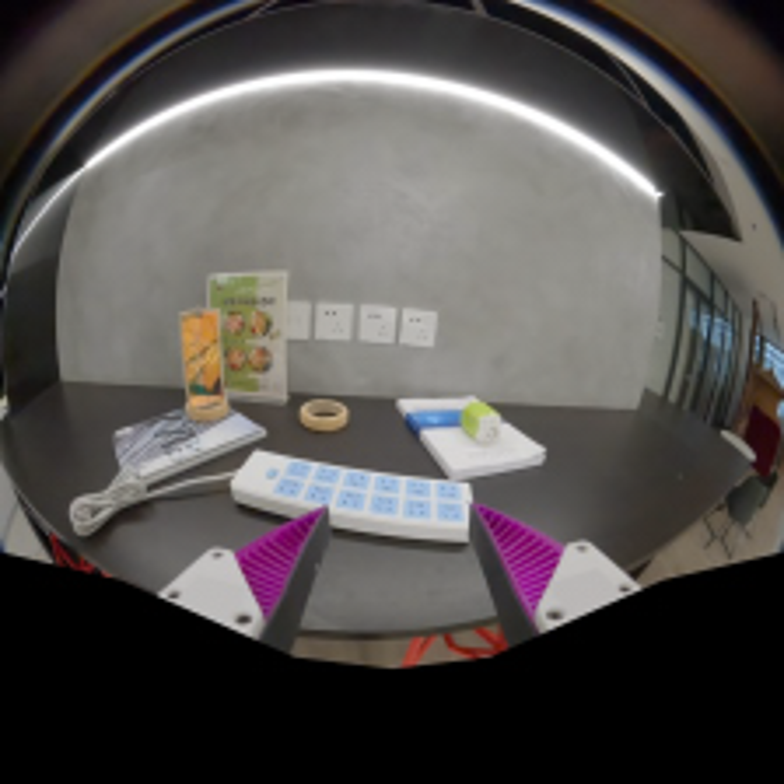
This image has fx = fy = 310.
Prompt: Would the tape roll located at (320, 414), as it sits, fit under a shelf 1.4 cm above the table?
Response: nope

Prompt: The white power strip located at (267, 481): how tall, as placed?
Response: 3.8 cm

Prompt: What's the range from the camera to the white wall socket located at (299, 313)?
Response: 69.0 cm

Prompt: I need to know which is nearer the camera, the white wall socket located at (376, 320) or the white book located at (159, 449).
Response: the white book

